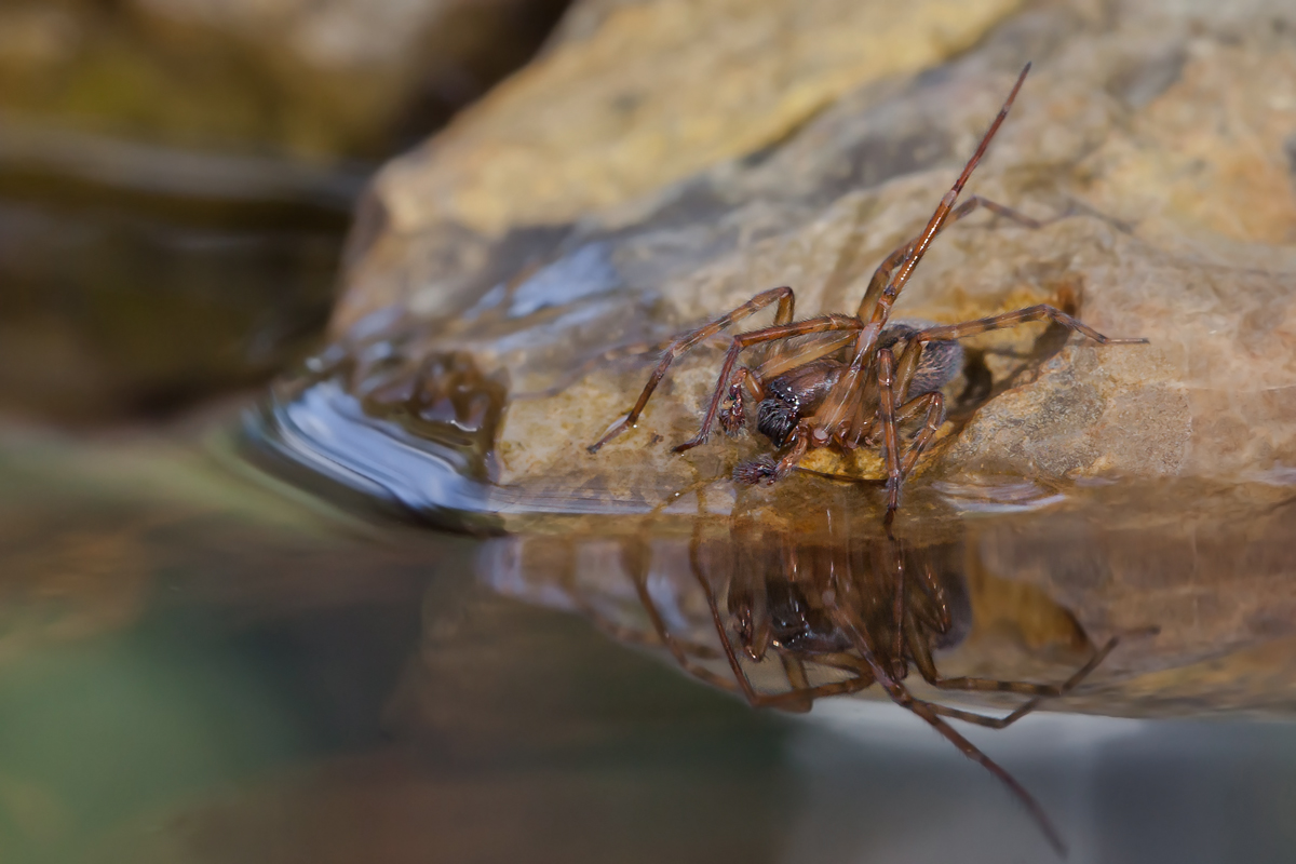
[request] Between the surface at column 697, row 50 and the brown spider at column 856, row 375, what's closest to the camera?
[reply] the brown spider at column 856, row 375
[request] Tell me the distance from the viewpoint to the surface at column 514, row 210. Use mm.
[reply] 99 mm
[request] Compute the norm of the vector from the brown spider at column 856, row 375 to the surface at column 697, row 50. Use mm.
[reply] 36 mm
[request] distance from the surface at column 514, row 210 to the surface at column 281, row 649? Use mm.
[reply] 45 mm
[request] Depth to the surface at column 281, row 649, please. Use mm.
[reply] 62 mm
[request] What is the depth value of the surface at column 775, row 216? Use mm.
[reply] 88 mm
